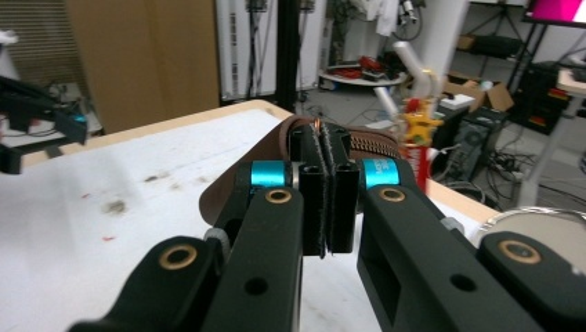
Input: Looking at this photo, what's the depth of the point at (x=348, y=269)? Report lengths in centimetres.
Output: The depth is 30.5 cm.
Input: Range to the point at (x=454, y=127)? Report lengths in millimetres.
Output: I'd estimate 1599 mm.
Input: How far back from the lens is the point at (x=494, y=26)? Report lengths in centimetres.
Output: 283.8 cm.
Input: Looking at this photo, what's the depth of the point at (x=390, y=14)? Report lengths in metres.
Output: Maybe 2.654 m.
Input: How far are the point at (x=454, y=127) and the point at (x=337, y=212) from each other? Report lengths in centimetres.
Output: Roughly 174.4 cm in a straight line.
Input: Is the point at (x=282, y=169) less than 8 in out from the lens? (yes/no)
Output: Yes
